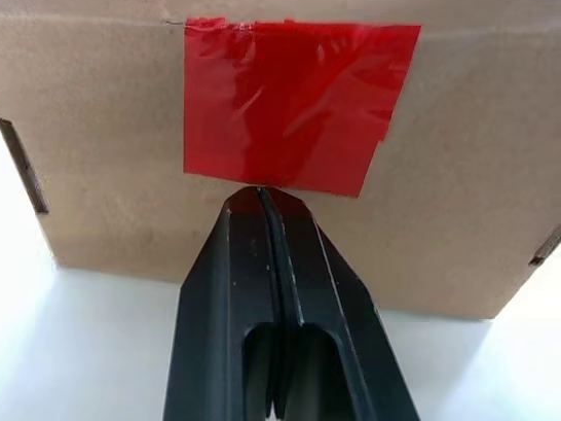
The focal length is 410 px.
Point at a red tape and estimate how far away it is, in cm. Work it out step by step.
Pixel: (290, 101)
Endpoints: (184, 103), (391, 111)
Size in the image = √((391 - 184)² + (111 - 103)²) = 207 px
True size ≈ 3.9 cm
Distance = focal length × true size / size in the image = 410 × 3.9 / 207 = 7.7 cm
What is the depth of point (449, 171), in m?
0.084
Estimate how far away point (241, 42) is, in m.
0.070
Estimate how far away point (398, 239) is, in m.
0.098
